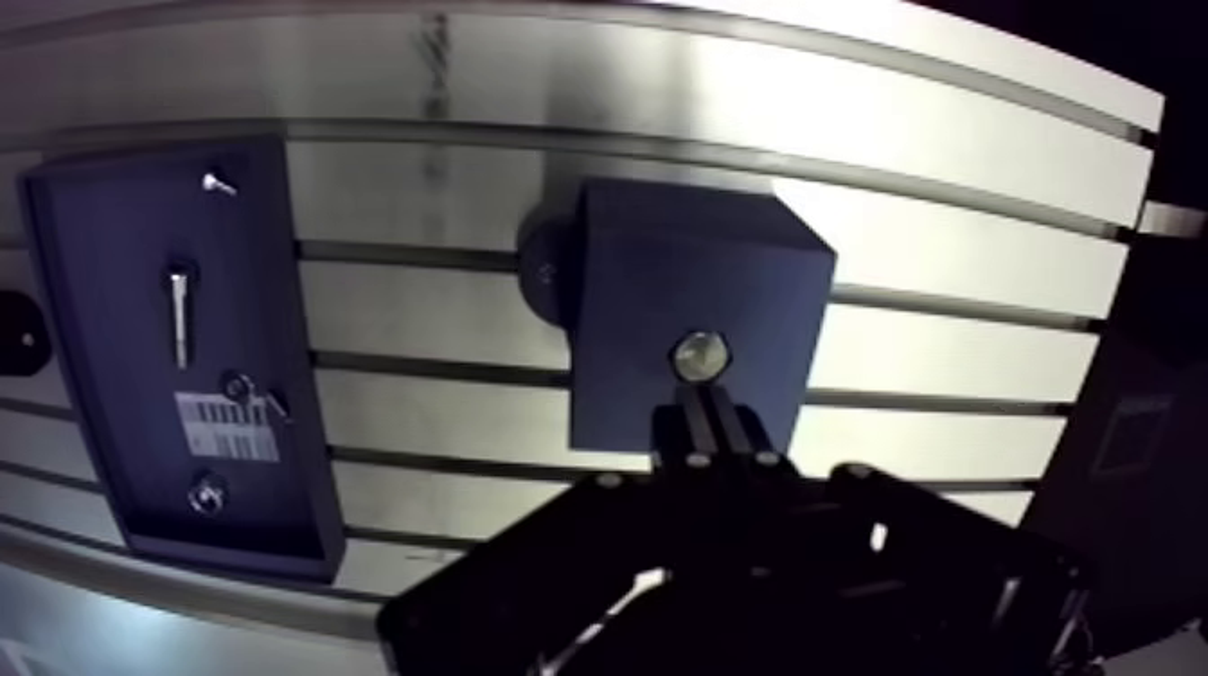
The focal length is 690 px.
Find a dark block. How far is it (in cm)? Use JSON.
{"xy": [657, 270], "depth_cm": 19.5}
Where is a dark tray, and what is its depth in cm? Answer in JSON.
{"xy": [108, 486], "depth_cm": 28.8}
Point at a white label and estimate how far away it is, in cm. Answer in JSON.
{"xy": [225, 426], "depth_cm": 29.4}
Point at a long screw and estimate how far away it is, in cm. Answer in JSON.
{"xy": [180, 310], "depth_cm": 25.7}
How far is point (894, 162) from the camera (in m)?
0.247
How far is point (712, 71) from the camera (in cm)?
23.3
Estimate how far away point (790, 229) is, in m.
0.212
